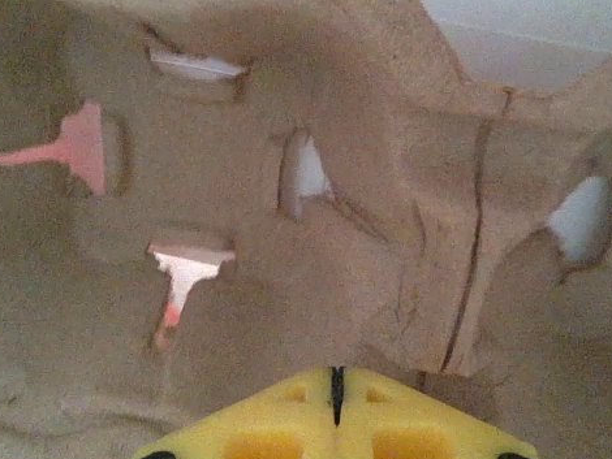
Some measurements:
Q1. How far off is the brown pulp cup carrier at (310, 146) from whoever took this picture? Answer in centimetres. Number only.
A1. 12.3

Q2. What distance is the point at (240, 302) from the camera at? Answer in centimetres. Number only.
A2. 13.6

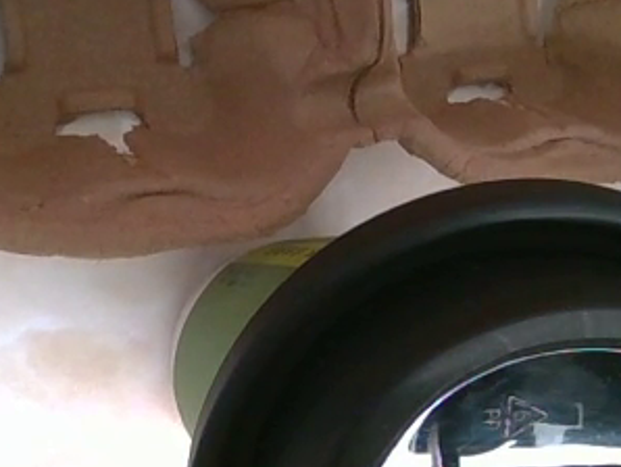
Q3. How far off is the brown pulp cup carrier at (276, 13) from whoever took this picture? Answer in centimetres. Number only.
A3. 19.9

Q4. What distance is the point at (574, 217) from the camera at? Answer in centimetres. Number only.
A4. 9.6

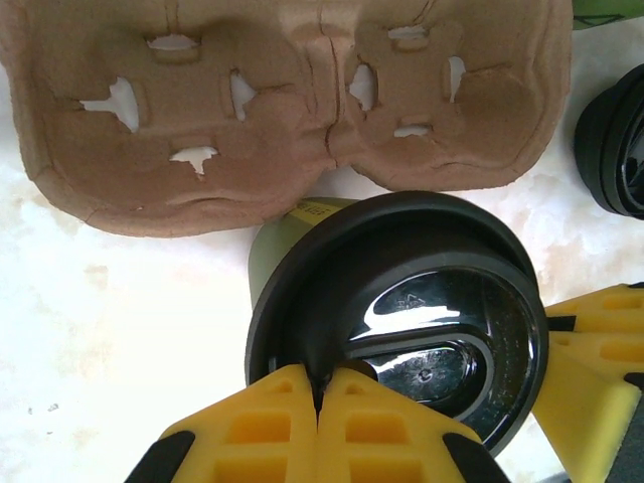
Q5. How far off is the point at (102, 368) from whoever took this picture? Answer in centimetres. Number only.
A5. 19.4

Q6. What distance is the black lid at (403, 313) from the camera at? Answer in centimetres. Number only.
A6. 9.5

